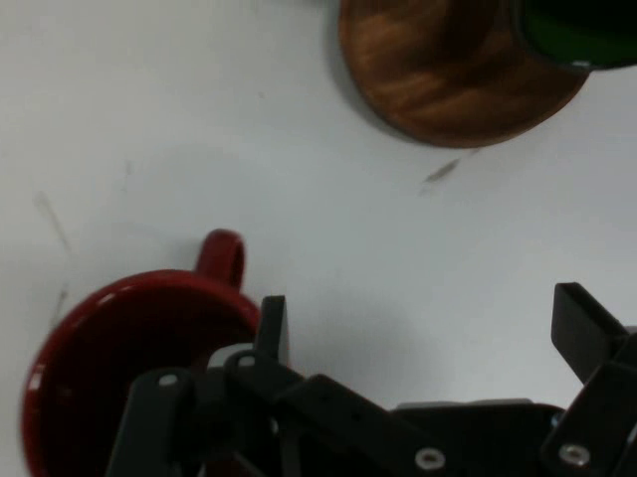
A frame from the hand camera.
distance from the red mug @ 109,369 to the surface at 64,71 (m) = 0.186
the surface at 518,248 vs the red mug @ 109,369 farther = surface at 518,248
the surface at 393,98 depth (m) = 0.340
